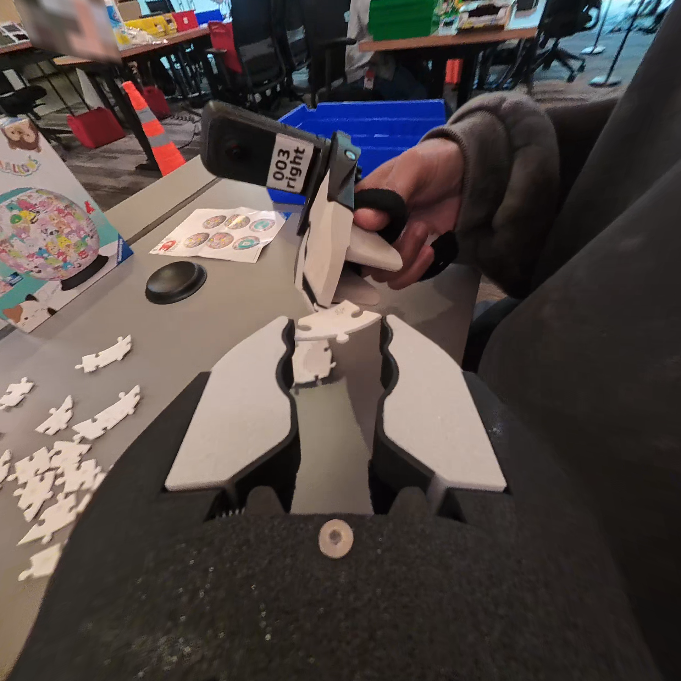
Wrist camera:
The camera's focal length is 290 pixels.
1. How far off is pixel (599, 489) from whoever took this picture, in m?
Approximately 0.146 m.
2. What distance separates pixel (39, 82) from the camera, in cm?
Maybe 354.5 cm.
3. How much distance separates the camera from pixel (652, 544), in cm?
Close to 12.4 cm.
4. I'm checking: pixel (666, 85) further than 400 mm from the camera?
no
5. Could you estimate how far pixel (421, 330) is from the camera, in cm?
Its depth is about 31.9 cm.
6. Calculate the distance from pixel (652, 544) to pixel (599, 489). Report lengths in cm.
Approximately 2.6 cm.
